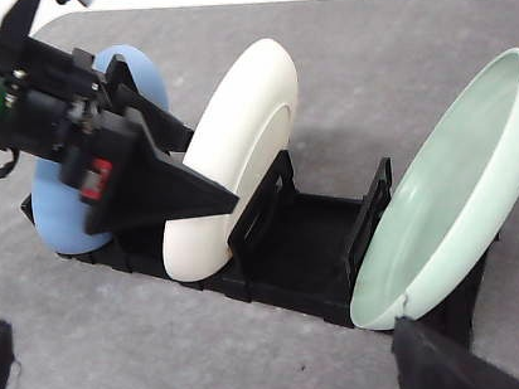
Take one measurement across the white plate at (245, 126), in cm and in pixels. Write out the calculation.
Physical size ~ 18.0 cm
Edge pixels: (170, 276), (285, 51)
Size in pixels = sqrt((285 - 170)**2 + (276 - 51)**2) = 253 px
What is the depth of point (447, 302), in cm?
38.0
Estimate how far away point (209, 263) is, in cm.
41.8
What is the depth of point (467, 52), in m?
0.601
